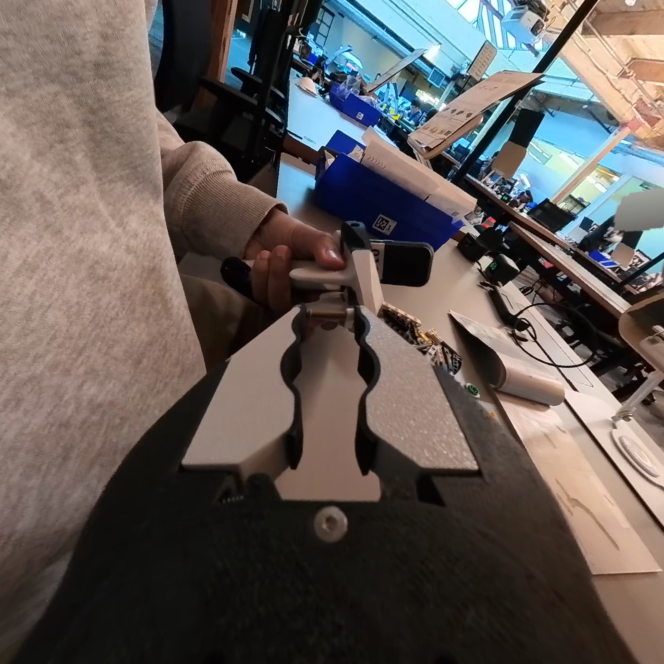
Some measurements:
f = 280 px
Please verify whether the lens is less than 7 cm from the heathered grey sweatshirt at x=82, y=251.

No.

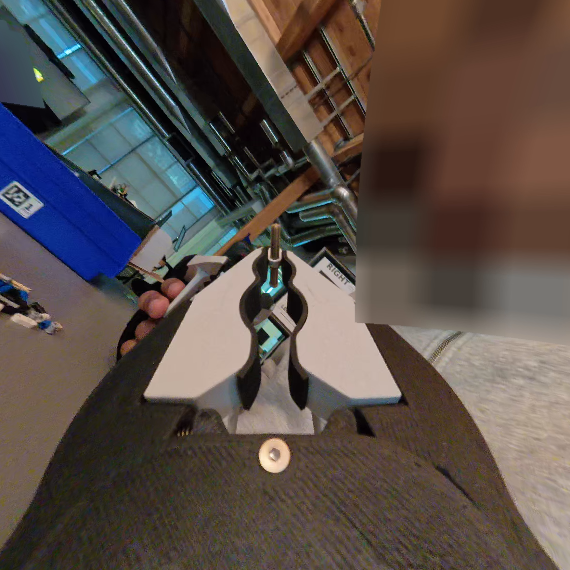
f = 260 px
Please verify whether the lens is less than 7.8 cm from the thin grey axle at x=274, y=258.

No.

